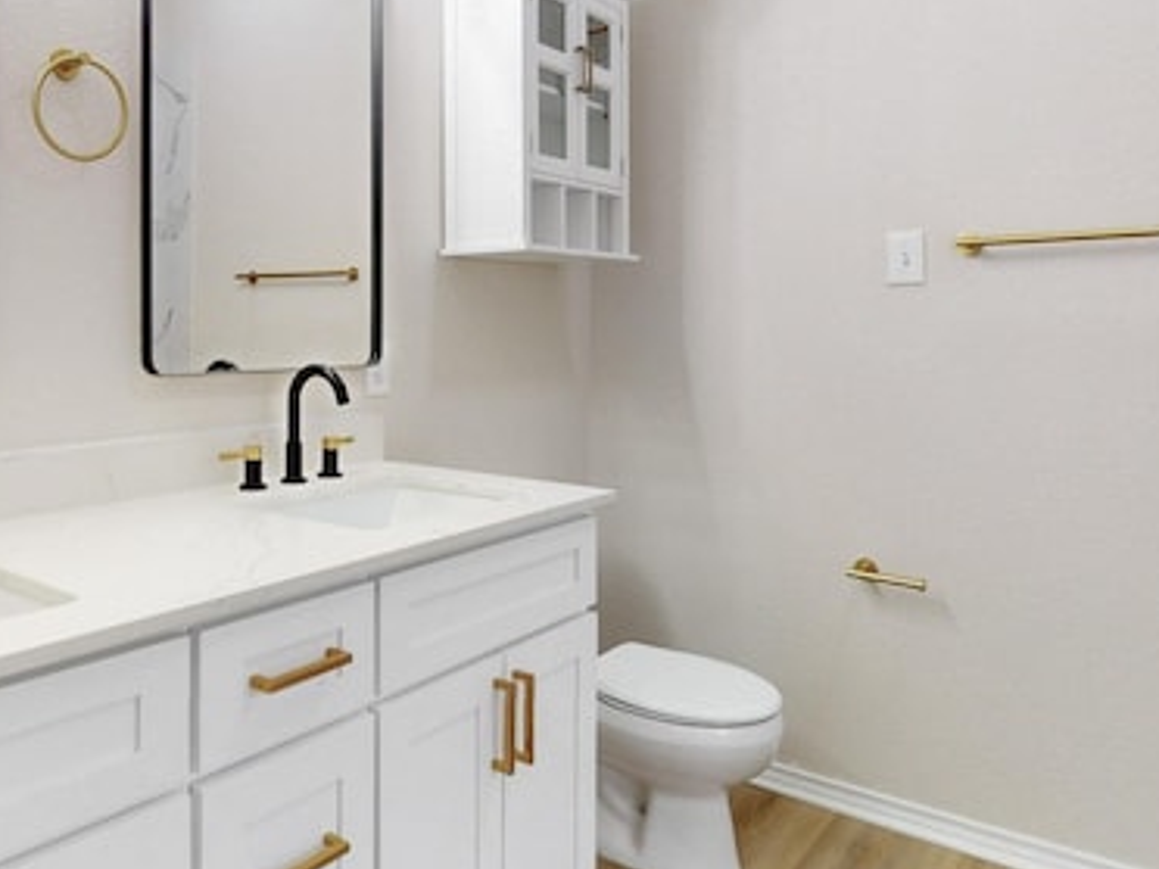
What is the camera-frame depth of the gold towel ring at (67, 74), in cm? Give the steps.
Edges: (80, 49), (80, 164)
Real span parallel to the image plane: about 17.3 cm
Span in the image = 164 - 49 = 115 px
Focal length: about 950 px
Distance = focal length * real span / span in the image = 950 * 17.3 / 115 = 142.9 cm
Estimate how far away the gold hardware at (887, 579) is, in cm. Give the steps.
Edges: (849, 565), (926, 593)
Real span parallel to the image plane: about 18.2 cm
Span in the image = sqrt((926 - 849)^2 + (593 - 565)^2) = 82 px
Distance = focal length * real span / span in the image = 950 * 18.2 / 82 = 210.9 cm
